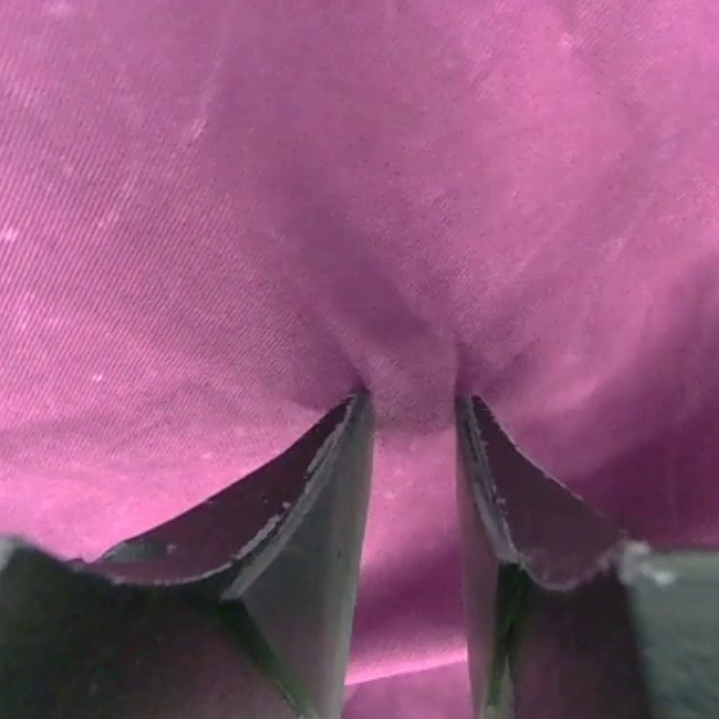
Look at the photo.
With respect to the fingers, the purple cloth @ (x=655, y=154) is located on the right.
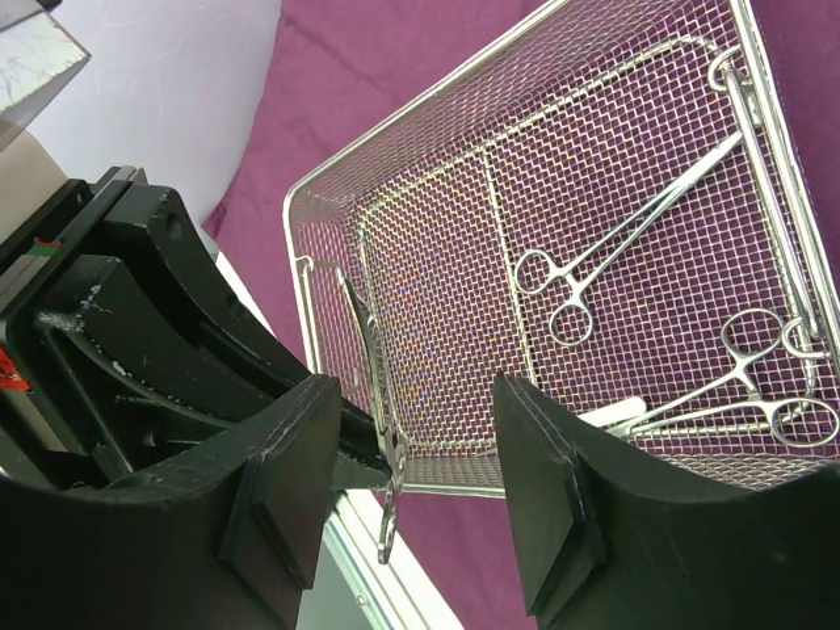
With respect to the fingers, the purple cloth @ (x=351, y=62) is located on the left.
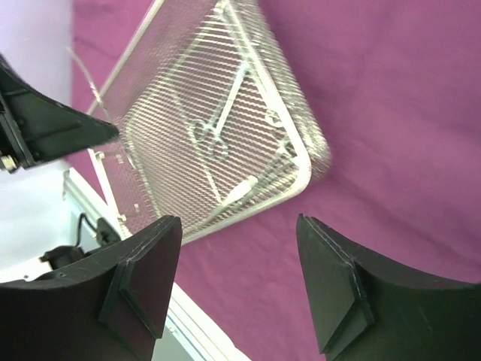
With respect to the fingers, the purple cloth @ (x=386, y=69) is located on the right.
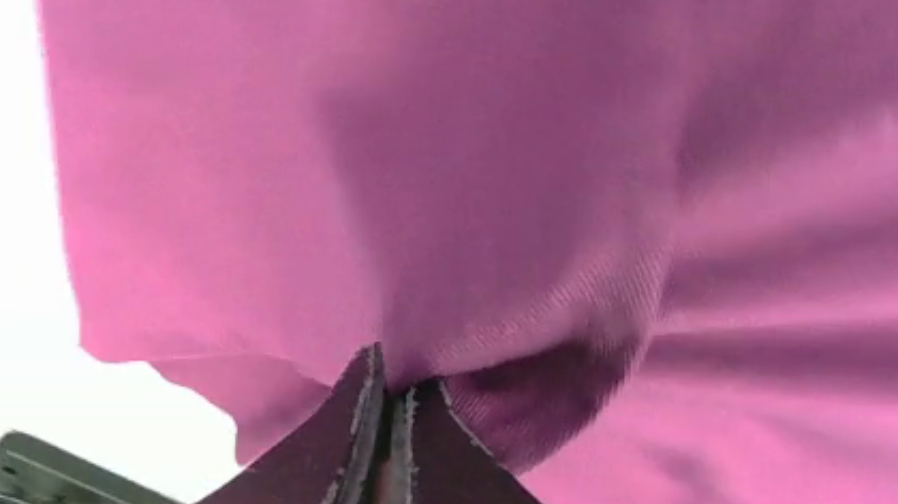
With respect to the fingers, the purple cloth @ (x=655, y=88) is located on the right.
